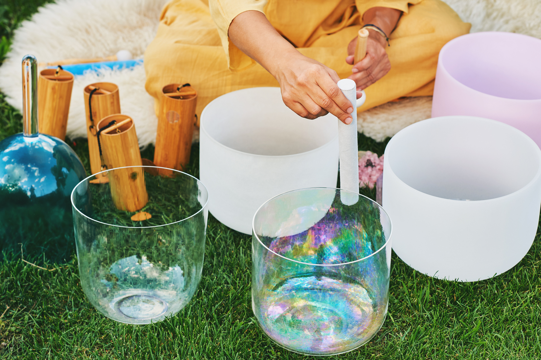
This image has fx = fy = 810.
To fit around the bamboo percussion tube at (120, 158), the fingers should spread 6cm.
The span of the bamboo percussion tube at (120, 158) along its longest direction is 18cm.
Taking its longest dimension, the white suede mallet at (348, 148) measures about 19cm.
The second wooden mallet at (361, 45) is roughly 2cm across.
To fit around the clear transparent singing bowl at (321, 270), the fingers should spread 20cm.
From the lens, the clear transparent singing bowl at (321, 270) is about 116cm away.
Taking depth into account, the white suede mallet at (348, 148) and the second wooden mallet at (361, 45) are 32cm apart.
